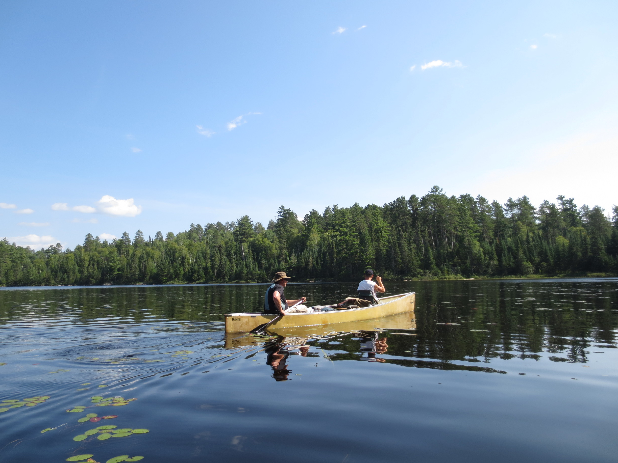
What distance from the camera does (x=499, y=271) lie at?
74.8 m

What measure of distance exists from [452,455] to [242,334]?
358 inches

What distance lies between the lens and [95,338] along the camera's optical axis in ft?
39.6

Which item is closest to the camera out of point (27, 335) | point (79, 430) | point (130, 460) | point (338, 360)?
point (130, 460)

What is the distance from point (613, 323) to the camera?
1284 centimetres

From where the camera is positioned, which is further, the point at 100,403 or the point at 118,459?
the point at 100,403

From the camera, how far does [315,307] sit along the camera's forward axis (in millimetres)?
15018

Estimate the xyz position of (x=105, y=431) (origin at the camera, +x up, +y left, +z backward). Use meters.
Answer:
(-2.52, 2.56, -4.57)

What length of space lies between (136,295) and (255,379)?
43072 mm

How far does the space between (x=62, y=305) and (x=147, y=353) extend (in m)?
25.3

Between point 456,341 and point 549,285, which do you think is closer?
point 456,341

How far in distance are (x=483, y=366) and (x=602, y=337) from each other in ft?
18.9

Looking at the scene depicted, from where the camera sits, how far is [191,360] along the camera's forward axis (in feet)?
28.2

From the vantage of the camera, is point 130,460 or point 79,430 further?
point 79,430

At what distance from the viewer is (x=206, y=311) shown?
2096 cm

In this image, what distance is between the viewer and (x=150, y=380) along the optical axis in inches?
275

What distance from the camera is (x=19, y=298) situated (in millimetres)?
40114

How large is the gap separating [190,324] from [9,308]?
20.9 m

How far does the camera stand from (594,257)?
66209mm

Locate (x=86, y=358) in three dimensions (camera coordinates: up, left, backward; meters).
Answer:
(-3.18, 5.55, -9.06)

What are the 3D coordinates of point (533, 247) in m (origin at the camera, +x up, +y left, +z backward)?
(-3.47, -46.55, -74.73)

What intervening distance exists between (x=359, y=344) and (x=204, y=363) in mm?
4428

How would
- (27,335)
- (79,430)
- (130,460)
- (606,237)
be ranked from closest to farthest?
1. (130,460)
2. (79,430)
3. (27,335)
4. (606,237)
